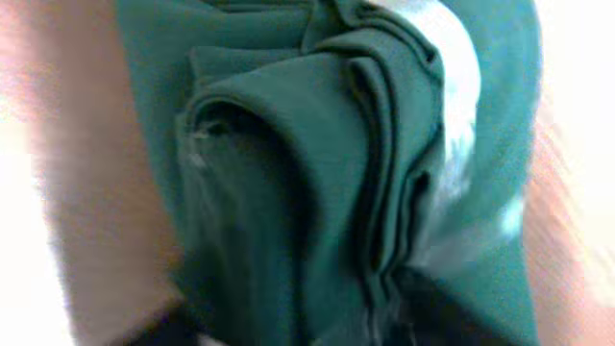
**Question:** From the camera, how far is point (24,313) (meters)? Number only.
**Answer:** 0.082

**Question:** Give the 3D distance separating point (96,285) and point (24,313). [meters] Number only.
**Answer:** 0.016

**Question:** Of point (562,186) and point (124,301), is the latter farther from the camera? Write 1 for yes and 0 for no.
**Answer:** 0

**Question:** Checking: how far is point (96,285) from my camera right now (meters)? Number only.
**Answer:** 0.089

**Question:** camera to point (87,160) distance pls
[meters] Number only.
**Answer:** 0.087

